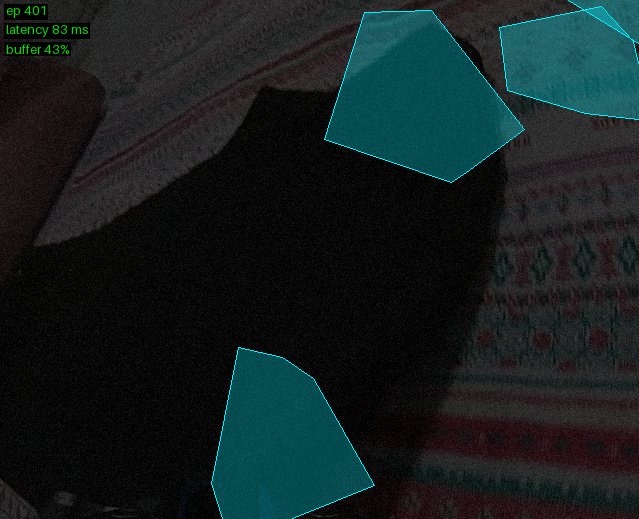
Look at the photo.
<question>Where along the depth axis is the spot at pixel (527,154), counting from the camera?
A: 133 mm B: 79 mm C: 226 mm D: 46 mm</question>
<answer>C</answer>
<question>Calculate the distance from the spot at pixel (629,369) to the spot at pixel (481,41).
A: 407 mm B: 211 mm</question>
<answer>B</answer>
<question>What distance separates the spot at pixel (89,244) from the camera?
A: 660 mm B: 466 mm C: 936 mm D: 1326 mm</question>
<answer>B</answer>
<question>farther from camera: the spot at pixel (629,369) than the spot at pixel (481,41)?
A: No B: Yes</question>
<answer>A</answer>
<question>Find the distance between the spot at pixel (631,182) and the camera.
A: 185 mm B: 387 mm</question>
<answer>A</answer>
